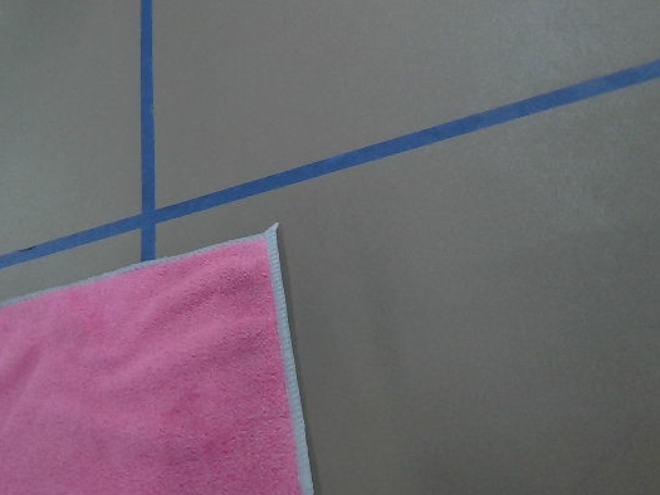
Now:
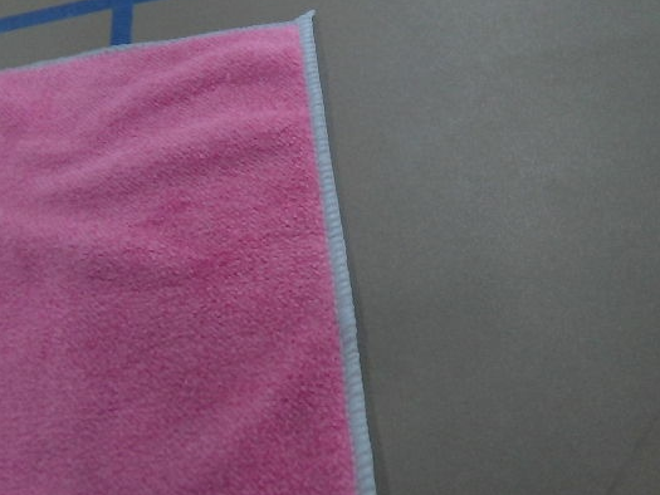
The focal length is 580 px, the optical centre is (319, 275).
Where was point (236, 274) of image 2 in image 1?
[233, 451]
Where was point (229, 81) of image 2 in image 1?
[220, 291]
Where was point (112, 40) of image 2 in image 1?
[142, 256]
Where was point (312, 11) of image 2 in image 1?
[276, 224]
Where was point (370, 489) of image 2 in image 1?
out of view
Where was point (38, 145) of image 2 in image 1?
[97, 350]
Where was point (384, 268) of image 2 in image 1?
[331, 443]
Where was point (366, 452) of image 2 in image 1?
out of view
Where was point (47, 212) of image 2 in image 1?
[108, 405]
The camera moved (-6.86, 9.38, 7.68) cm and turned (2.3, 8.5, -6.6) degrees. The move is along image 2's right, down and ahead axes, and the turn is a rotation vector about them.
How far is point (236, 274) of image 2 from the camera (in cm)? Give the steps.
Same point in image 1: (233, 451)
Lens distortion: small
Corrected for the turn = (233, 451) rotated by (-2.3, -8.5, 6.6) degrees = (118, 467)
Parallax in y = 467 - 274 = 193 px
Pixels from centre = 467 - 275 = 192 px
Depth = (focal length * move down - pixels from centre * move ahead) / parallax = (580 * 9.38 - 192 * 7.68) / 193 = (5440.4 - 1474.56) / 193 = 3965.84 / 193 = 20.5 cm
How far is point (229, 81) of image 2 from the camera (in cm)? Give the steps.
Same point in image 1: (220, 291)
Lens distortion: small
Corrected for the turn = (220, 291) rotated by (-2.3, -8.5, 6.6) degrees = (126, 298)
Parallax in y = 298 - 81 = 217 px
Pixels from centre = 298 - 275 = 23 px
Depth = (focal length * move down - pixels from centre * move ahead) / parallax = (580 * 9.38 - 23 * 7.68) / 217 = (5440.4 - 176.64) / 217 = 5263.76 / 217 = 24.3 cm
